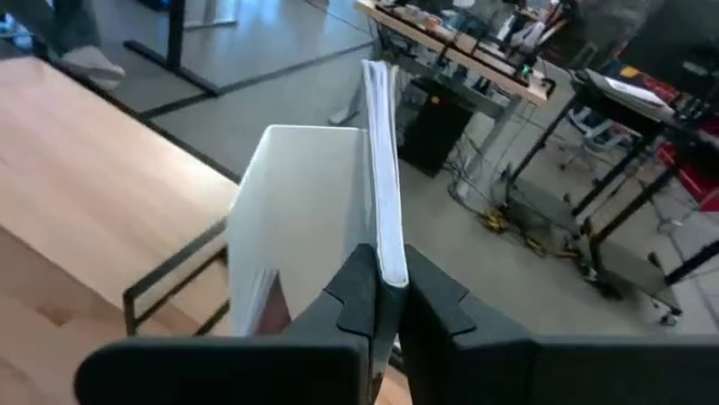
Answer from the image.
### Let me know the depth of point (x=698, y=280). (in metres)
About 2.86 metres

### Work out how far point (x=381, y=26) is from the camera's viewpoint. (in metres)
About 2.31 metres

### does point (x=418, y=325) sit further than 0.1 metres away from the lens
No

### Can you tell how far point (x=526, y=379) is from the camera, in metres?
About 0.04 metres

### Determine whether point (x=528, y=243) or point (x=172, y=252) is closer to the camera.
Point (x=172, y=252)

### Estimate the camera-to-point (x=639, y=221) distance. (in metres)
About 3.11 metres

